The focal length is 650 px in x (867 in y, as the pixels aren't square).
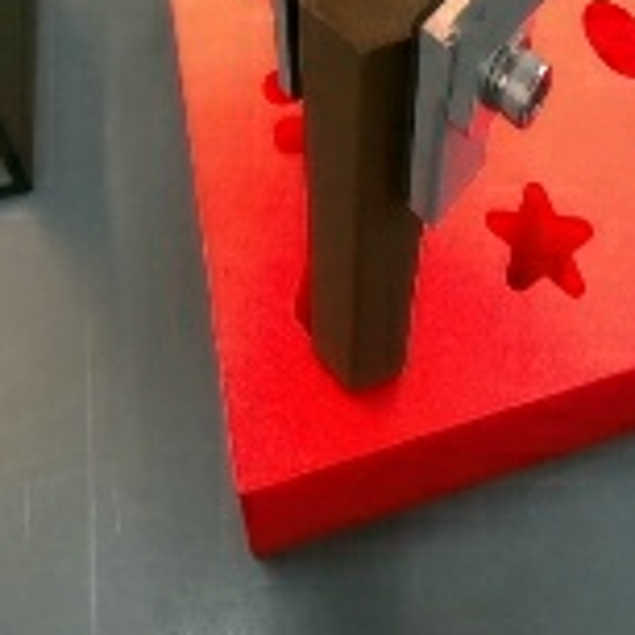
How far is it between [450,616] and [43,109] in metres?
0.248

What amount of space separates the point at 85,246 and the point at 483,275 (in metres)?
0.168

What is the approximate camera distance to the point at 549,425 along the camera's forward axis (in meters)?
0.216

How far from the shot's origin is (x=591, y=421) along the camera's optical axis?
8.86 inches

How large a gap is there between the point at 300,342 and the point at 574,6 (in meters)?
0.171

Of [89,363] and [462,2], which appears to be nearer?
[462,2]

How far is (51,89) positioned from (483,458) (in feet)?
0.792

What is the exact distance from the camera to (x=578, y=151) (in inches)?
9.36

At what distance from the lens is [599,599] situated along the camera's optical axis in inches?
8.81

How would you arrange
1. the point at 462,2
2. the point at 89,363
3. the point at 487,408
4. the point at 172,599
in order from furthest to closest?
the point at 89,363 > the point at 172,599 > the point at 487,408 > the point at 462,2

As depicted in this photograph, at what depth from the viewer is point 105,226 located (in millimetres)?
284

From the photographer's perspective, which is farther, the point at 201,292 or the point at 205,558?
the point at 201,292

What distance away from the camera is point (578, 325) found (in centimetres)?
20.8

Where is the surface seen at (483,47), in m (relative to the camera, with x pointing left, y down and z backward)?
(-0.028, -0.035, -0.107)

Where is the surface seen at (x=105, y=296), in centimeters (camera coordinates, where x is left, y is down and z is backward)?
(8.7, -0.7, -27.0)

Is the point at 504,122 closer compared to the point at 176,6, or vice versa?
the point at 504,122

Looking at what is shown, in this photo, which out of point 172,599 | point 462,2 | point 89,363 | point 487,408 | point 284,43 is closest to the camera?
point 462,2

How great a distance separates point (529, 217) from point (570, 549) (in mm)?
91

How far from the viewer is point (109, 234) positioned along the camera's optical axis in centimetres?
28.2

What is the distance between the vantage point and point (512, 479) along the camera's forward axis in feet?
0.787

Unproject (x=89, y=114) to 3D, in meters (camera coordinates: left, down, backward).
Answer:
(0.109, -0.073, -0.309)

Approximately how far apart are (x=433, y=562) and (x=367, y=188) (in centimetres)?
12.9

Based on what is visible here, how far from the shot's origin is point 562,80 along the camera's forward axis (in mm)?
252
